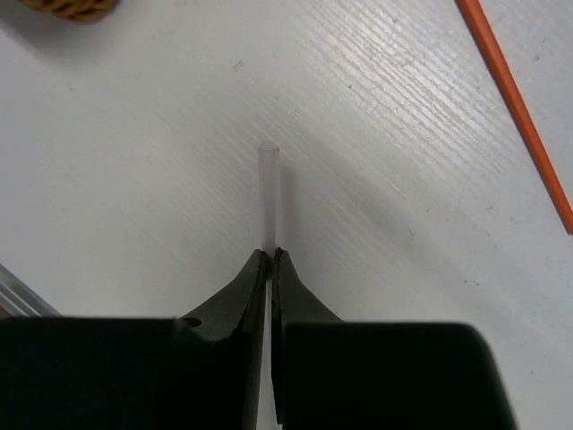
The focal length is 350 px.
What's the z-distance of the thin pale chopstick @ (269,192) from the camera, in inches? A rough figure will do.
around 7 in
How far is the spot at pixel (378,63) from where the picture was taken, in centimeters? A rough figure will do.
around 16 cm
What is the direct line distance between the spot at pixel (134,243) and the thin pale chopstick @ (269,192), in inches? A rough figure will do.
around 4 in
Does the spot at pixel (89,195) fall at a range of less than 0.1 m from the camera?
no
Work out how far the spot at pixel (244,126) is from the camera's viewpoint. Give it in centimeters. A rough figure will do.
around 18 cm
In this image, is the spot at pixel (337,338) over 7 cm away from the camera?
no
